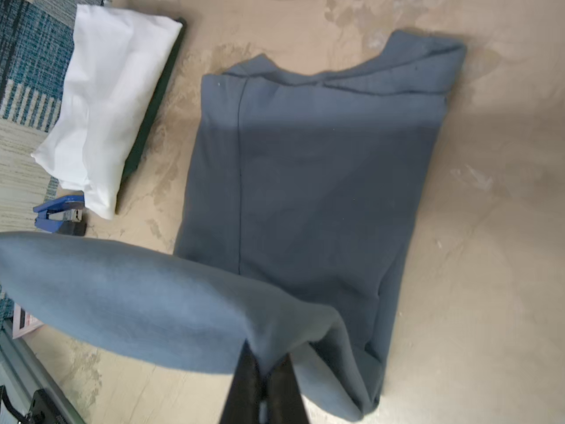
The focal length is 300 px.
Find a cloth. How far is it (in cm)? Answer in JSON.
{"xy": [123, 40], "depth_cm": 41.1}
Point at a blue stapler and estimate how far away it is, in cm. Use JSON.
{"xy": [58, 218], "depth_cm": 49.6}
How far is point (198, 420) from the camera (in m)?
0.291
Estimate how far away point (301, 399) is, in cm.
6.8
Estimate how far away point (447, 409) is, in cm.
18.7
